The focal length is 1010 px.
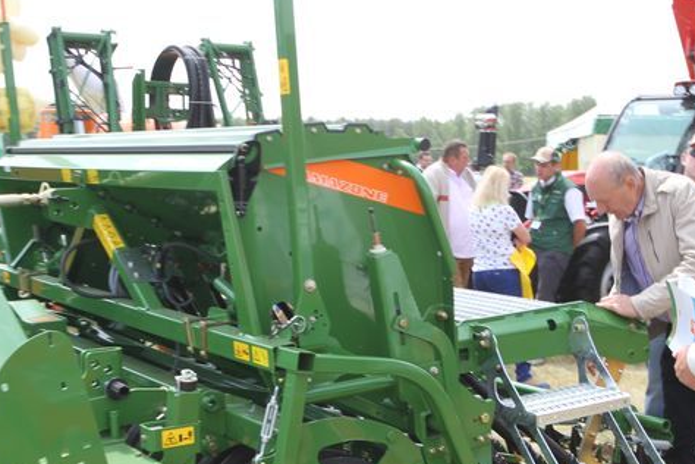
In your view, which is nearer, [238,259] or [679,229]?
[238,259]

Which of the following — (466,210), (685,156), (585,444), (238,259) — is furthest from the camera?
(466,210)

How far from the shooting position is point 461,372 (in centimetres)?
377

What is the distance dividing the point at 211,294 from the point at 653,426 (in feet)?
6.58

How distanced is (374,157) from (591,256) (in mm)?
4985

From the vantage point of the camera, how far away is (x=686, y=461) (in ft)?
14.8

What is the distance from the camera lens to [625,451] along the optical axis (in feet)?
12.6

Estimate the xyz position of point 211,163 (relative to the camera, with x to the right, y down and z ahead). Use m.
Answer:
(-0.46, -0.23, 3.46)

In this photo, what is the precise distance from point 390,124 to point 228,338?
1.06 m

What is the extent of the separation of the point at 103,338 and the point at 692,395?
2.72 metres

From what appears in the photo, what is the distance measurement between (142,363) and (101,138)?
1131 mm

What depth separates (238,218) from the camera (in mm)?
3455

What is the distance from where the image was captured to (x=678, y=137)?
29.1 ft

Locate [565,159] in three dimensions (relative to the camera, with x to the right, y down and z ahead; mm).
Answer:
(2727, -904, 12692)

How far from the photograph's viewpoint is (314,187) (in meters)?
3.49

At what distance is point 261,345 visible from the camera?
3201 mm

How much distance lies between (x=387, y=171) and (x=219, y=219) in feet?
2.33

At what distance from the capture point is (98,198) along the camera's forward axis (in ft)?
14.8

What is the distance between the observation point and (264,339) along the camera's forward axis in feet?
10.7

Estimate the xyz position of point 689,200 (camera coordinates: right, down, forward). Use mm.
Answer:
(1418, -129, 4191)

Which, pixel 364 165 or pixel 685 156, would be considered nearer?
pixel 364 165

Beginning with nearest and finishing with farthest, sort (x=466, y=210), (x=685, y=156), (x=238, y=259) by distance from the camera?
(x=238, y=259) < (x=685, y=156) < (x=466, y=210)

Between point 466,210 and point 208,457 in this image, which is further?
point 466,210
